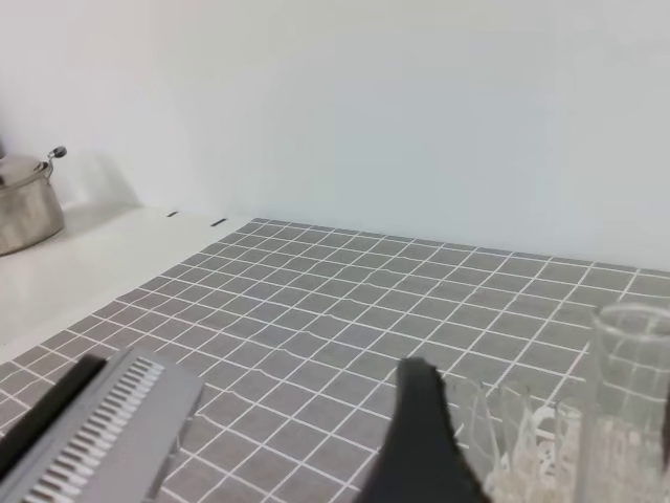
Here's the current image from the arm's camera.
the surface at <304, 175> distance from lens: 94.5 centimeters
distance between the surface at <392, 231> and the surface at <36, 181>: 65.8 centimeters
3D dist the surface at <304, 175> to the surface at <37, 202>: 51.8 centimeters
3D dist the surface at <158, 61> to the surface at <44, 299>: 40.9 centimeters
